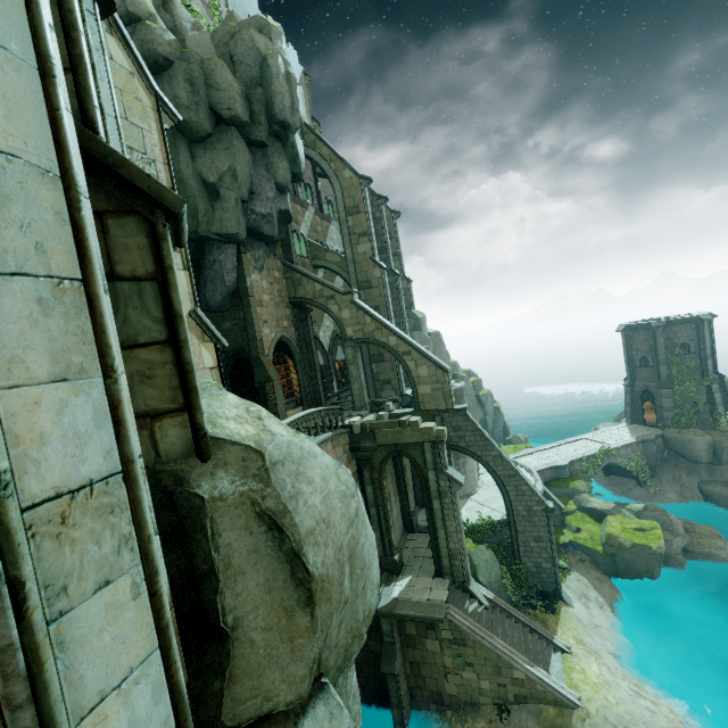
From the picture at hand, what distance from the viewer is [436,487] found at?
17.8 metres

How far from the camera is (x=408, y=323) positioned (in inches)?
1292

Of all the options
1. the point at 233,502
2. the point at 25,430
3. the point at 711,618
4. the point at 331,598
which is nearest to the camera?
the point at 25,430

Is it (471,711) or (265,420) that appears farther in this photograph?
(471,711)

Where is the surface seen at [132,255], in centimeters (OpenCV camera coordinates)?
(-160, -75, 252)

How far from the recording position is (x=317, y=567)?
2.69 m

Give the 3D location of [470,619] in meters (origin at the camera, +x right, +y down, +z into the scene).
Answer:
(4.75, 11.41, 16.27)

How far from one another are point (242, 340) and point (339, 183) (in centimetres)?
1385

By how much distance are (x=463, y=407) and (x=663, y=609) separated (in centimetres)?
1698

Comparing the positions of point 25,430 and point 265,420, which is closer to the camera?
point 25,430

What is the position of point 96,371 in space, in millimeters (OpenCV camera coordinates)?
(-1315, 36, 1787)

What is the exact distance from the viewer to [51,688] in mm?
1435

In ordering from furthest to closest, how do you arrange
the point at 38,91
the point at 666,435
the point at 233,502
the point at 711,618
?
the point at 666,435 → the point at 711,618 → the point at 233,502 → the point at 38,91

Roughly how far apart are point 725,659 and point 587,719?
434 inches

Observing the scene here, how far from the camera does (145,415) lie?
254 centimetres

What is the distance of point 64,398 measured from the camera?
1642 mm

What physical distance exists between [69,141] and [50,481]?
1.61 meters

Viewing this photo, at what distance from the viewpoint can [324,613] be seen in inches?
108

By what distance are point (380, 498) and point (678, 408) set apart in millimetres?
30645

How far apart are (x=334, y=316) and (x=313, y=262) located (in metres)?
6.97

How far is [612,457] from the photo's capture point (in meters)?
30.8

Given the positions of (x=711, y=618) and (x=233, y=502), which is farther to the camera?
(x=711, y=618)

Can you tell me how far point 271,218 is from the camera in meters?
20.4
